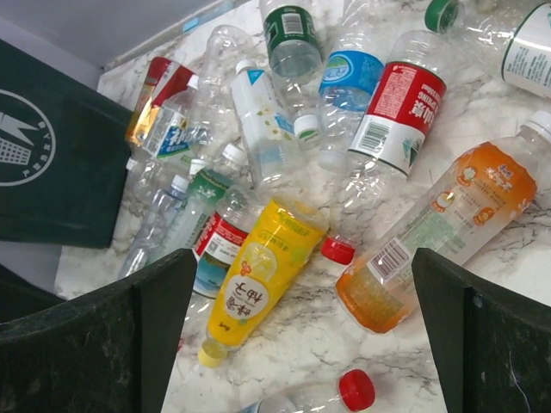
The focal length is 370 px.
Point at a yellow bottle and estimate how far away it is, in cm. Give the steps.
Position in the image: (292, 225)
Edge pixels: (229, 268), (278, 299)
Span in the image = sqrt((278 - 229)^2 + (299 - 268)^2) = 58 px
Real span: about 6.0 cm
Depth = focal length * real span / span in the image = 370 * 6.0 / 58 = 38.3 cm
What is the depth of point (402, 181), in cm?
37.7
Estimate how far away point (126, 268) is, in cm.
51.1
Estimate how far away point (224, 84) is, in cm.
52.7
